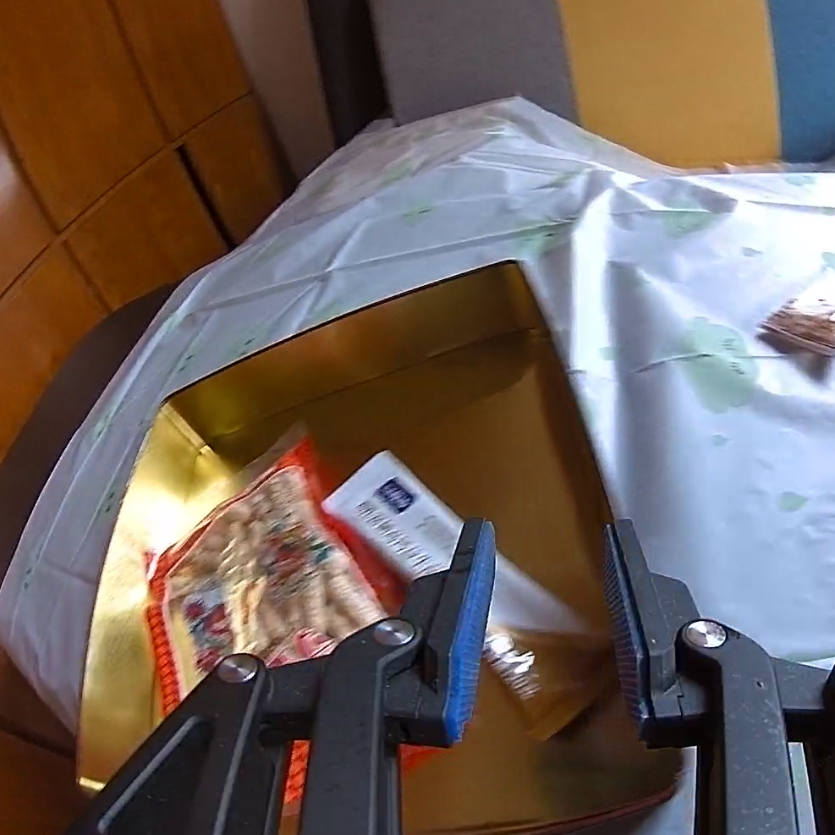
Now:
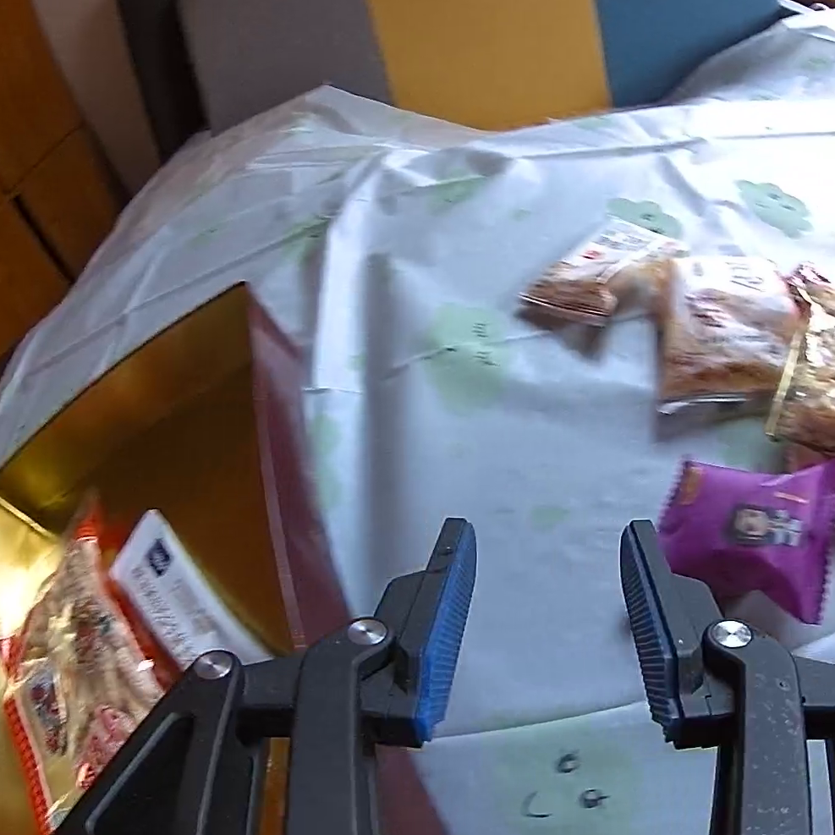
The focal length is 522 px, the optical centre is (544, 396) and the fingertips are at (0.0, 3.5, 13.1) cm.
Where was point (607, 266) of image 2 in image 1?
out of view
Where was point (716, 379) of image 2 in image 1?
out of view
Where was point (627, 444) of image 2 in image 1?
out of view
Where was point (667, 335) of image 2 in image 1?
out of view
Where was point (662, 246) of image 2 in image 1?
out of view
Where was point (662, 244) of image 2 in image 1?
out of view
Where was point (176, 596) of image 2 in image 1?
[424, 532]
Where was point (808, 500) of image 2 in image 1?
out of view
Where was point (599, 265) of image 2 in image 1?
[828, 307]
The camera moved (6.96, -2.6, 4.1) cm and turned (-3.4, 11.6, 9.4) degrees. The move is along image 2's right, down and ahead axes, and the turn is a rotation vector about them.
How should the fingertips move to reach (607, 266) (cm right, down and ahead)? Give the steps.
Same point in image 1: out of view, so can't triangulate
Estimated depth ~ 25.1 cm
Right of the camera ~ 3.1 cm
Down from the camera ~ -6.4 cm
From the fingertips = (right, down, depth) - fingertips = (3.1, -6.4, 25.1) - (0.0, 3.5, 13.1) = (3.1, -9.9, 12.0) cm
Would the fingertips close on that exact spot? no
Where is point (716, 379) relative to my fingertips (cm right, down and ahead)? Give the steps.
Same point in image 1: out of view, so can't triangulate
Estimated depth ~ 20.5 cm
Right of the camera ~ 7.0 cm
Down from the camera ~ -0.7 cm
From the fingertips = (right, down, depth) - fingertips = (7.0, -0.7, 20.5) - (0.0, 3.5, 13.1) = (7.0, -4.2, 7.4) cm
Would the fingertips close on that exact spot? no
